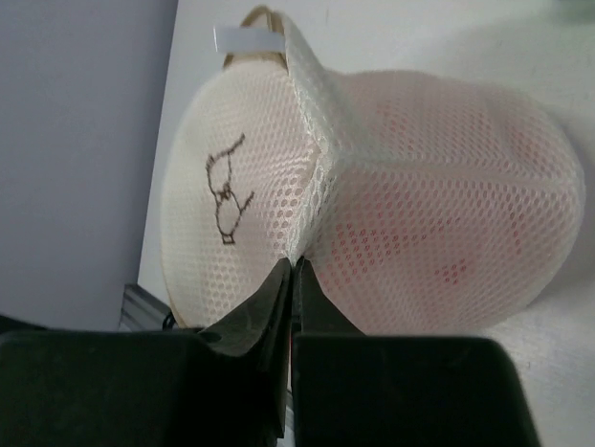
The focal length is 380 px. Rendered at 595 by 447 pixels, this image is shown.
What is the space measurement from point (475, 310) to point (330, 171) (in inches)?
4.54

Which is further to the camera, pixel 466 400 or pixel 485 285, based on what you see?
pixel 485 285

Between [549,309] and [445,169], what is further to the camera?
[549,309]

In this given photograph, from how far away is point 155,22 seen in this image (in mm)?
662

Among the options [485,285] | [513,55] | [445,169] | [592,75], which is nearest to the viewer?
[445,169]

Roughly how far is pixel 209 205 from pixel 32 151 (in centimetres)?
52.4

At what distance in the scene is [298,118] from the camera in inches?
6.13

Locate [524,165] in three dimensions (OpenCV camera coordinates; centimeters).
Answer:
(10.7, -2.8, 17.3)

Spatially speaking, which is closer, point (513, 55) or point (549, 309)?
point (549, 309)

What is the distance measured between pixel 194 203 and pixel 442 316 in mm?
143

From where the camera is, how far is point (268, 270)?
0.534ft

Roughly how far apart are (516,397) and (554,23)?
289 millimetres

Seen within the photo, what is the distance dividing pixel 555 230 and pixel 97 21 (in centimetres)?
70.0

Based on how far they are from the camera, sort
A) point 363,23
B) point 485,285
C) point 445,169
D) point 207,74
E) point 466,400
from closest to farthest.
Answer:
point 466,400
point 445,169
point 485,285
point 363,23
point 207,74

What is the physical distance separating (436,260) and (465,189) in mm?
33

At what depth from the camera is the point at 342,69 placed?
36.2 cm

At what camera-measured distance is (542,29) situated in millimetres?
238

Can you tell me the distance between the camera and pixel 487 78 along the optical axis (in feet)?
0.859

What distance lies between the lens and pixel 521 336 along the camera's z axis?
0.234m

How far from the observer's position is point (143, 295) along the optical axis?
644 millimetres

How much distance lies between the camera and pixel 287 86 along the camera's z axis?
163mm

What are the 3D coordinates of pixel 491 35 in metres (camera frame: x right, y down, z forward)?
(0.139, -0.134, 0.262)

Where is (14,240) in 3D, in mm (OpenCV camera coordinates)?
(-427, 26, 574)
